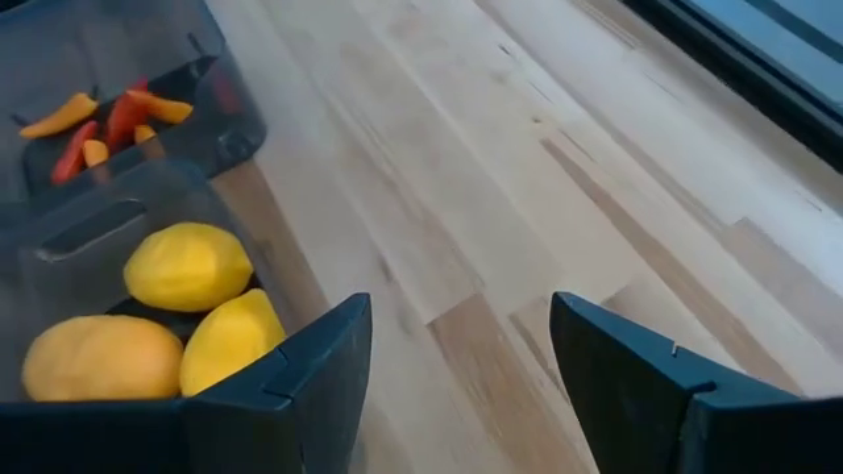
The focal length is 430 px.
Query: Which way should the small orange pepper at (x=95, y=149) be pushed to move it toward the nearest side edge of the photo, left or right?
Result: Left
Query: Should a rope on the small red pepper at (x=69, y=165) be pulled rightwards to centre it in the frame?
Result: Yes
Query: Would the small orange pepper at (x=95, y=149) be cut away before the middle if you cropped the photo bit by bit from its right side?
Result: No
Query: To fix the centring error on the small red pepper at (x=69, y=165), should the camera be rotated right or left?
Result: Left
